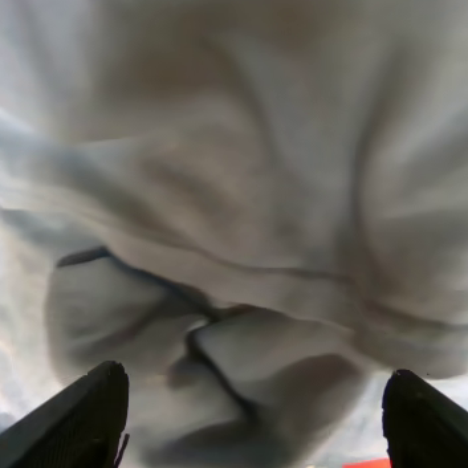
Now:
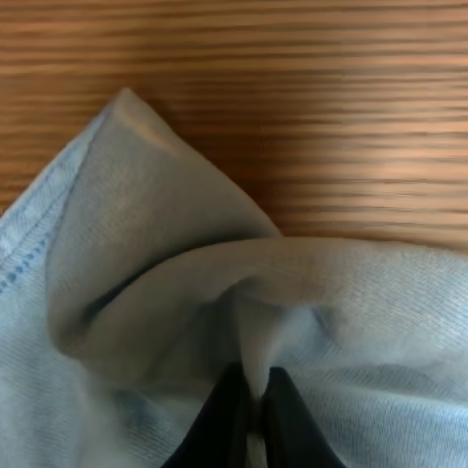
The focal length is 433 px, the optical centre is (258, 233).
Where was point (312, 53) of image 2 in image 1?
out of view
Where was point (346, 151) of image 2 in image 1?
out of view
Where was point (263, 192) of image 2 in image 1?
out of view
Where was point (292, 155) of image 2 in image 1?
out of view
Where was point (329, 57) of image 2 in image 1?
out of view
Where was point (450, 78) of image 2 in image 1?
out of view
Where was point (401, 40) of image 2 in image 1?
out of view
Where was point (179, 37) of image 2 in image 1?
out of view
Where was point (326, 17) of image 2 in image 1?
out of view
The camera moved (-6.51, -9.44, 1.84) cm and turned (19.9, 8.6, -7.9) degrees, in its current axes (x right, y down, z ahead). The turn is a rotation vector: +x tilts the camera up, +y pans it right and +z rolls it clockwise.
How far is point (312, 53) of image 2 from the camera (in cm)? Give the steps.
Same point in image 1: out of view, so can't triangulate
Depth ~ 9.2 cm
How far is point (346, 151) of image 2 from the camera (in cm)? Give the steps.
Same point in image 1: out of view, so can't triangulate
Depth ~ 9.4 cm
